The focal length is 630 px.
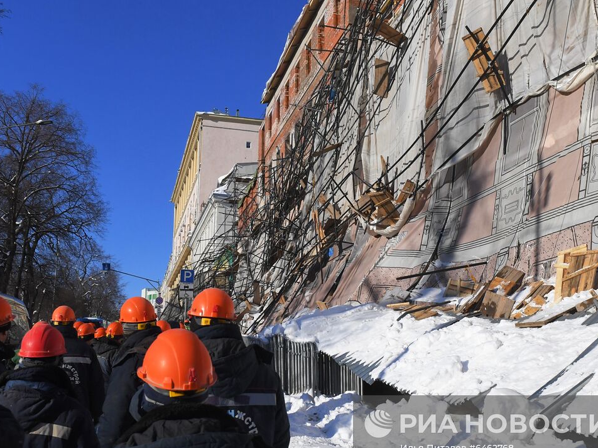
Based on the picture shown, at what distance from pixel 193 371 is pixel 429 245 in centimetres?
864

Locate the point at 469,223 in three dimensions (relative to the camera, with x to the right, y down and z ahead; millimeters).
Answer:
(2794, -7, 10098)

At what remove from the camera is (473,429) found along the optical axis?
5.11m

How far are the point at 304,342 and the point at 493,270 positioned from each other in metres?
3.01

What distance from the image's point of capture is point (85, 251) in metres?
31.0

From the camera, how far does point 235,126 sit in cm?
6501

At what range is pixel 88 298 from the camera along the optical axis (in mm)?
56789

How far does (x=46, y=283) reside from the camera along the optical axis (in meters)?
33.4

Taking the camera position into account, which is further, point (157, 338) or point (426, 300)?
point (426, 300)

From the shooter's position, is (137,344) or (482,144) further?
(482,144)

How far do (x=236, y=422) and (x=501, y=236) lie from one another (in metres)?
8.02

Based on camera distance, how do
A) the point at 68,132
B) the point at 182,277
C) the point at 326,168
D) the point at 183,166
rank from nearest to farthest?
the point at 326,168 < the point at 182,277 < the point at 68,132 < the point at 183,166

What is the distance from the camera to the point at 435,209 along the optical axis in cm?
1085

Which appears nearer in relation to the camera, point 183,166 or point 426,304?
point 426,304

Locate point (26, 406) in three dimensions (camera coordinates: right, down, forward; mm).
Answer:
(-1300, 875, 3104)

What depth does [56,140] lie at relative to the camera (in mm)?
29693

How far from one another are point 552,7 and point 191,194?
6333cm

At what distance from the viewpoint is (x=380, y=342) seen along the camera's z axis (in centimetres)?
747

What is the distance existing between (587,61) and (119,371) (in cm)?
737

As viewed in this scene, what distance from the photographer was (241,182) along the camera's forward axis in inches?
1750

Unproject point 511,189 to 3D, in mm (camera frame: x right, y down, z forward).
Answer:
(3260, -528, 9413)

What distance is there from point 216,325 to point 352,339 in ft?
15.7

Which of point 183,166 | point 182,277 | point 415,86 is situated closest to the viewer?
point 415,86
